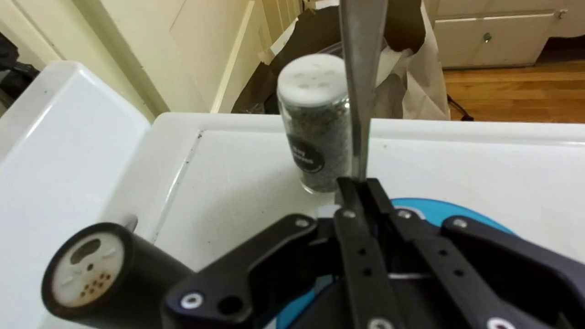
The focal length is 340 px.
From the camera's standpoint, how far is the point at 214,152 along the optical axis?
27.7 centimetres

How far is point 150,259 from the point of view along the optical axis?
141 mm

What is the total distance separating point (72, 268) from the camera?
0.131 metres

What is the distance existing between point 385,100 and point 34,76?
40.8 centimetres

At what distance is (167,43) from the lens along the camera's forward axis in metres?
0.460

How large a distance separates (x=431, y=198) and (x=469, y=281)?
14.6 centimetres

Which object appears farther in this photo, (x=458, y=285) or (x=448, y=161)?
(x=448, y=161)

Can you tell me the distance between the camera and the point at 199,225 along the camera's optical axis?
0.787ft

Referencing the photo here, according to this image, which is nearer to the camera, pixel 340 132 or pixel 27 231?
pixel 340 132

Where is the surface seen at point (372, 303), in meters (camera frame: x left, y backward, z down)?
(-0.017, -0.075, 0.031)

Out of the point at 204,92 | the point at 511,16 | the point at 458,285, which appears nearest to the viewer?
the point at 458,285

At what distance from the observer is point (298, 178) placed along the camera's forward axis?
248 millimetres

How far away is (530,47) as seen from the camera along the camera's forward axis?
1464 mm

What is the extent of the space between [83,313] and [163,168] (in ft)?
0.548

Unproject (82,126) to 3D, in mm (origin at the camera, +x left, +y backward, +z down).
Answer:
(166, -263, -31)

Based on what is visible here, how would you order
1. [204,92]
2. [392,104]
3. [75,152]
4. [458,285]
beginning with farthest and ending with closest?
[204,92]
[392,104]
[75,152]
[458,285]

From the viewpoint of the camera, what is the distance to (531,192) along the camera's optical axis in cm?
21.4

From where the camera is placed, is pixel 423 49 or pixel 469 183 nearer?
pixel 469 183

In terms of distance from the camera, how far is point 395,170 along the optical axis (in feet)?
0.787

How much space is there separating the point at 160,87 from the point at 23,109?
8.45 inches

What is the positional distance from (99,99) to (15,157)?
80 millimetres

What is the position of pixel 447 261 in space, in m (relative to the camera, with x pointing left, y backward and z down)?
(-0.042, -0.093, 0.027)

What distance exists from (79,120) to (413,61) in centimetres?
37.7
